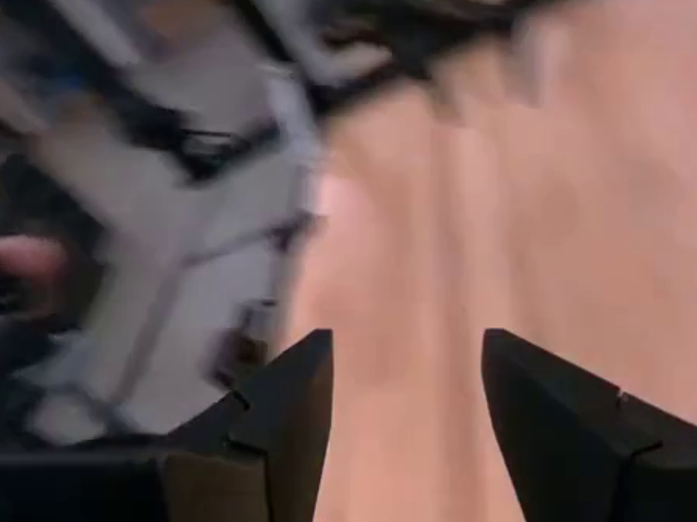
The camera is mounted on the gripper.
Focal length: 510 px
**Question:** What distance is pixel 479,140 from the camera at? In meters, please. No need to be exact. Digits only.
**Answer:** 0.48

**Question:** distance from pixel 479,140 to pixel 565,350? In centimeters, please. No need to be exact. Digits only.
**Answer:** 25

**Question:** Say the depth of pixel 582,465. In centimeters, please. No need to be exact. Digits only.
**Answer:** 7

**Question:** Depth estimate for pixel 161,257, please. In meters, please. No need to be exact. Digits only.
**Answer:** 2.71

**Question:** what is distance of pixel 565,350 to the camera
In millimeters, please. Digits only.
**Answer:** 302

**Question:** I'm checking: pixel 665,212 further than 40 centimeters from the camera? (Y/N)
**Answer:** N

